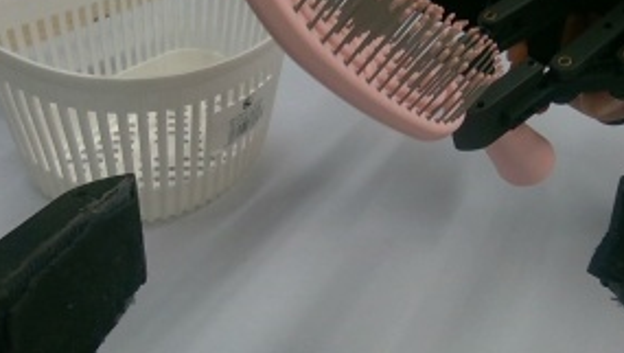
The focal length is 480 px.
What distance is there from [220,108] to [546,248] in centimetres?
22.7

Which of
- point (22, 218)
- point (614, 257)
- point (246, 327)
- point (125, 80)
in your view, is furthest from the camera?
point (22, 218)

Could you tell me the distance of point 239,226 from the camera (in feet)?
0.92

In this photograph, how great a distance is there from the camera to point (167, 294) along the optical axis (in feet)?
0.79

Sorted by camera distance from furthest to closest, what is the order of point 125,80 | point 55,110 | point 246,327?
point 246,327, point 55,110, point 125,80

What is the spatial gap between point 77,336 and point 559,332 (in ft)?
0.87

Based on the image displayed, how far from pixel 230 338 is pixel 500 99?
0.533 feet

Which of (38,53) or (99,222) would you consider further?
(38,53)

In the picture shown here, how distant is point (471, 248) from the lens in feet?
0.97

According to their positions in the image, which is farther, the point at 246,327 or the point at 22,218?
the point at 22,218

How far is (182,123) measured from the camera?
0.22 m

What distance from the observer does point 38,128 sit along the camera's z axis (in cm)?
21.6

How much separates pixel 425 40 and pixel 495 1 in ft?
0.25

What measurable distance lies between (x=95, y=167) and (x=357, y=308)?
0.15 meters

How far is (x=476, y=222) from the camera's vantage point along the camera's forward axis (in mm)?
315

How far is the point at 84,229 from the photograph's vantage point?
2.87 inches

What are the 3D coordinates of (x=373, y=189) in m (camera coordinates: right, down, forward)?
(0.042, 0.009, 0.321)

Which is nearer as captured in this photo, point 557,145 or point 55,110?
point 55,110

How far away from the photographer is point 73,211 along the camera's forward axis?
0.07m

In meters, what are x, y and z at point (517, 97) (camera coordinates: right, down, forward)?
(0.078, -0.030, 0.176)

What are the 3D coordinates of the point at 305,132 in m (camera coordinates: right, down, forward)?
(-0.005, -0.033, 0.354)

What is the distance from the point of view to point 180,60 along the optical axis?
338 millimetres

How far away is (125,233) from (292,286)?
182mm
